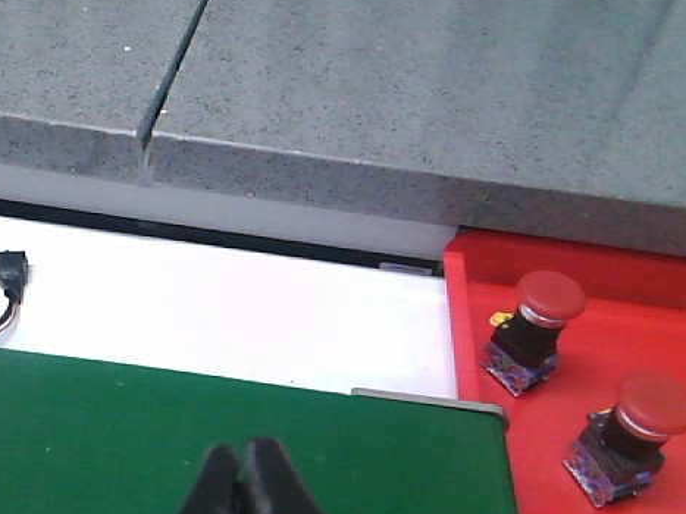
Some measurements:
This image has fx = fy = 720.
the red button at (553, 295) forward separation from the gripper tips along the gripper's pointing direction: 30 cm
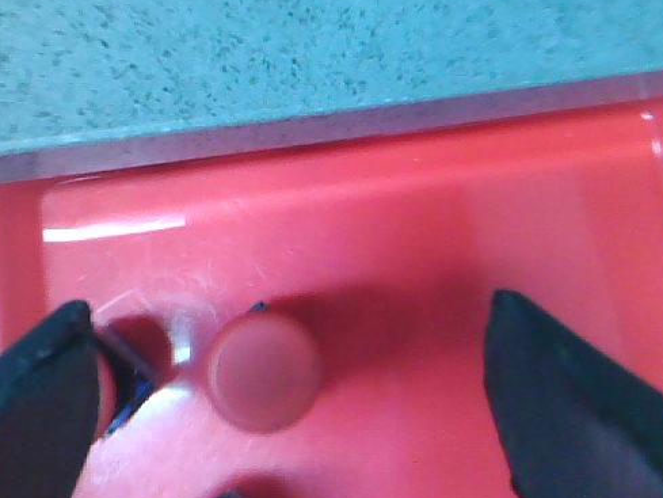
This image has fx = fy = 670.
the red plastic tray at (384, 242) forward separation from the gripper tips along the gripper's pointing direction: 17 cm
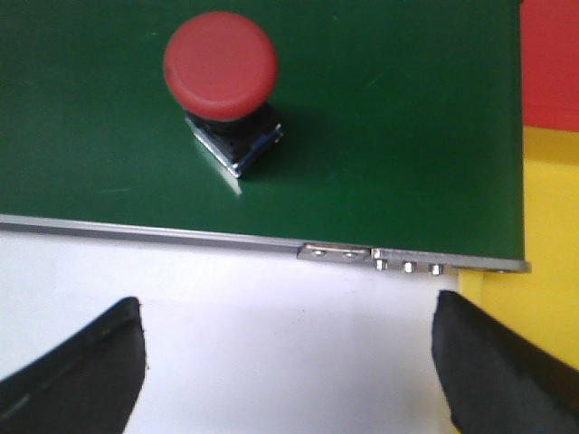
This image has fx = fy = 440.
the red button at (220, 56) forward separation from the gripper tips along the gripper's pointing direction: 6 cm
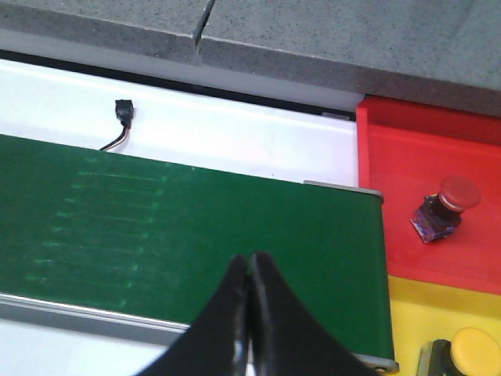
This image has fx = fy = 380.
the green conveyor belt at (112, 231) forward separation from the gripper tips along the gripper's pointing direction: 20 cm
